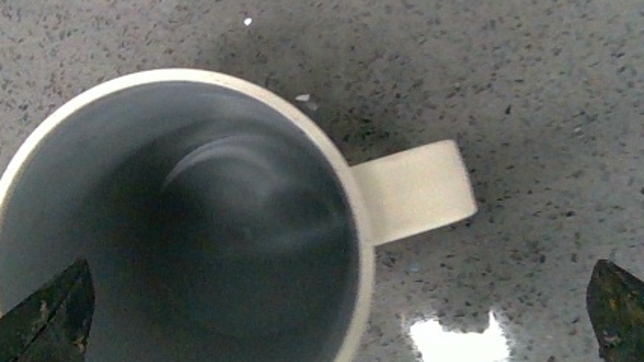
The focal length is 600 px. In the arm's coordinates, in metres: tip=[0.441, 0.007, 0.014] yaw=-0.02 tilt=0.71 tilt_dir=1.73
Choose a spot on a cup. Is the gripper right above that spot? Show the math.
Cup: at (223, 223)
Where the gripper would land: (336, 267)
Offset right in the picture ≈ -0.044 m
Offset up in the picture ≈ 0.011 m
Picture right, in the arm's axes = (cos(yaw), sin(yaw)) = (cos(-0.02), sin(-0.02)) = (1.000, -0.020)
Picture up, in the arm's axes = (-sin(yaw), cos(yaw)) = (0.020, 1.000)
Move = offset right × picture right + offset up × picture up = -0.044 × (1.000, -0.020) + 0.011 × (0.020, 1.000) = (-0.044, 0.012) m
Target = tip + move = (0.441, 0.007) + (-0.044, 0.012) = (0.397, 0.019) m
Distance to move = √((-0.044)² + 0.012²) = 0.046 m
Lined up (within 0.02 m)? 0.046 ≥ 0.02, so no
